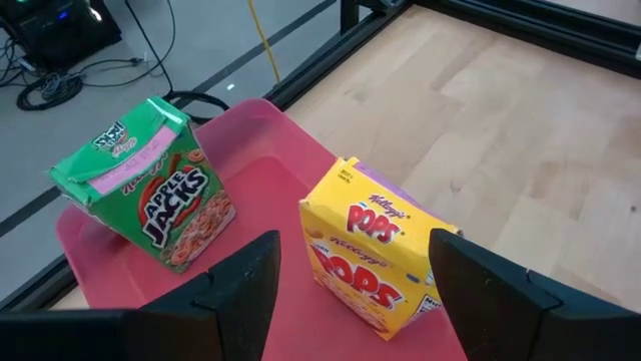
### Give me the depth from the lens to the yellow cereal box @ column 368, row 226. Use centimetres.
14.7

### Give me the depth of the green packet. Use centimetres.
19.1

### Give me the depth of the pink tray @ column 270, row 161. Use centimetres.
32.5

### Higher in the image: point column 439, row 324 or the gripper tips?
the gripper tips

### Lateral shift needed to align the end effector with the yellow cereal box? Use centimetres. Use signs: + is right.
1.0

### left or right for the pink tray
left

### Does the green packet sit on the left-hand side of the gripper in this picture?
yes

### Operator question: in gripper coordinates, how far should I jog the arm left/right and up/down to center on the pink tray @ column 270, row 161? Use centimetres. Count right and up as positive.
[-6.4, -3.5]

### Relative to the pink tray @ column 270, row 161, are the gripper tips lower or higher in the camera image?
lower

